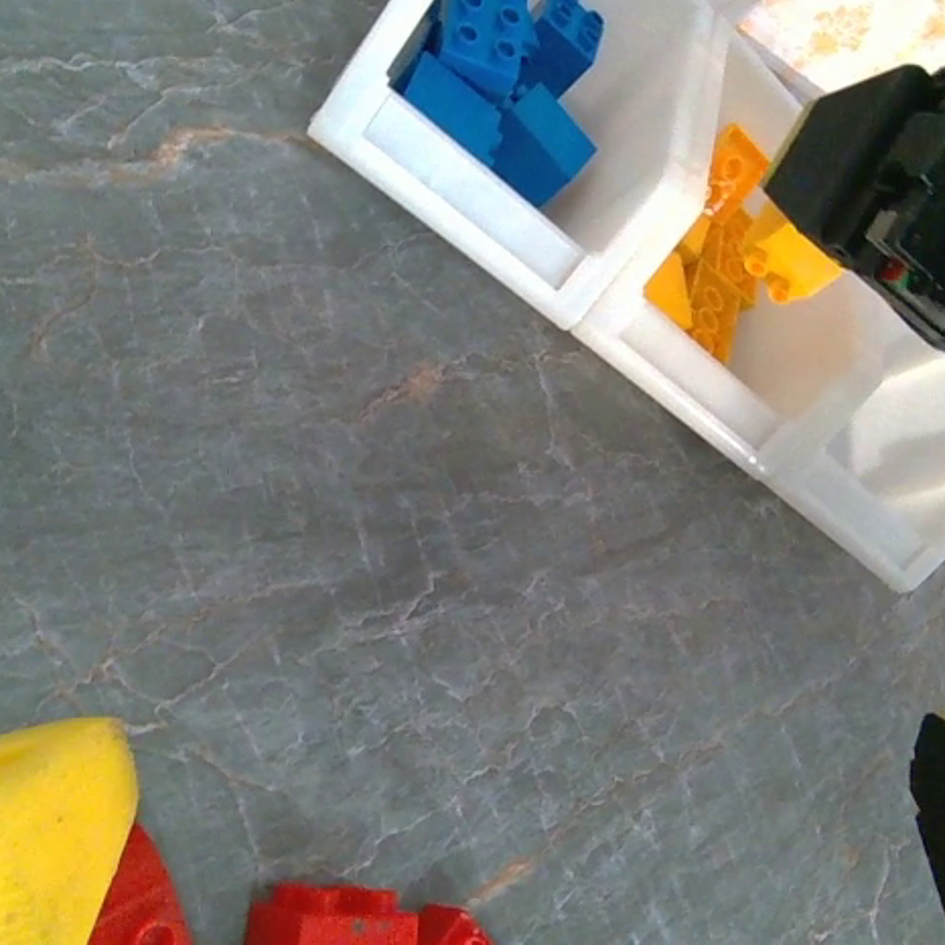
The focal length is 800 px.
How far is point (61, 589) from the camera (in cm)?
20.0
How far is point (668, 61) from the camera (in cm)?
35.5
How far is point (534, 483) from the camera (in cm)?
31.4
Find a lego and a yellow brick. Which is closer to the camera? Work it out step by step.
Lego: at (546, 149), depth ≈ 33.2 cm
Yellow brick: at (793, 266), depth ≈ 29.8 cm
Compare the depths: 29.8 < 33.2
Closer to the camera: yellow brick
